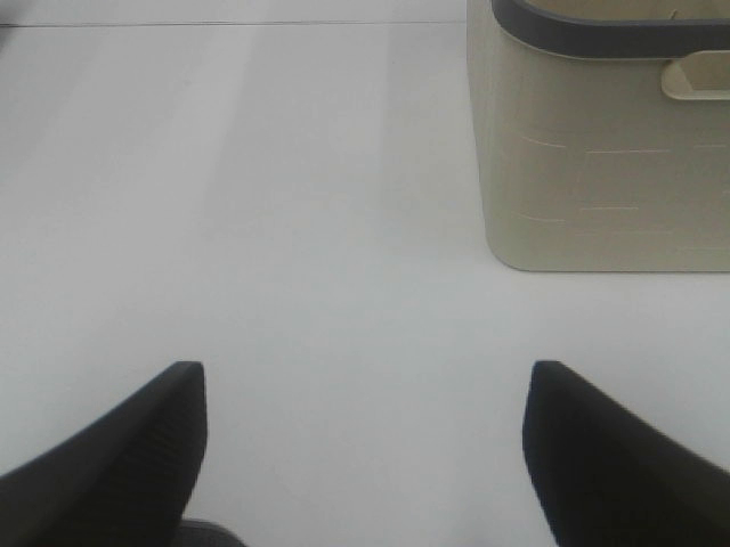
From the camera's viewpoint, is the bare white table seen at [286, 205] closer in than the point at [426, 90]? Yep.
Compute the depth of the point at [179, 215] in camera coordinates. Looks like 0.509 m.
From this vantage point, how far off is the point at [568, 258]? Approximately 0.432 m.
